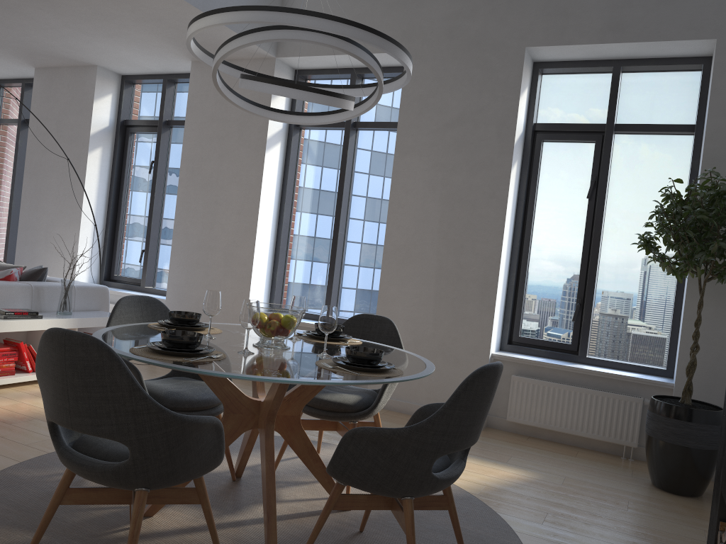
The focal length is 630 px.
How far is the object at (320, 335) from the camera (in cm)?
334.6
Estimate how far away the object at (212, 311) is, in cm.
290.3
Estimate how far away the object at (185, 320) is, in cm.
313.1
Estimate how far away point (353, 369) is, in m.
2.552
